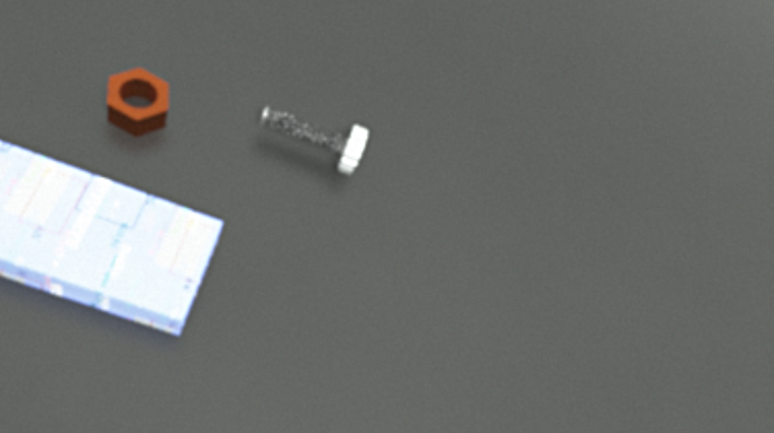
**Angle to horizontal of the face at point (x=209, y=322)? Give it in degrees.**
0°

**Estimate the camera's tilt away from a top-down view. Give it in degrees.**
36°

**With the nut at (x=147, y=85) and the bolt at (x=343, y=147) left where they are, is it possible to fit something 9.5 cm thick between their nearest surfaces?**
No

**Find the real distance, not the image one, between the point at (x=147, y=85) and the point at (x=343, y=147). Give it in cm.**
11.8 cm

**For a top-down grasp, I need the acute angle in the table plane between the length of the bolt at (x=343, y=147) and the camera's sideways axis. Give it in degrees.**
13°

